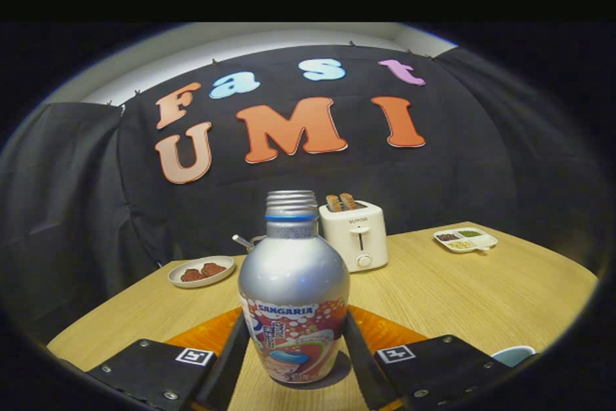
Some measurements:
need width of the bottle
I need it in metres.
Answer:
It measures about 0.058 metres.
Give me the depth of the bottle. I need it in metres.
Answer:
Roughly 0.098 metres.
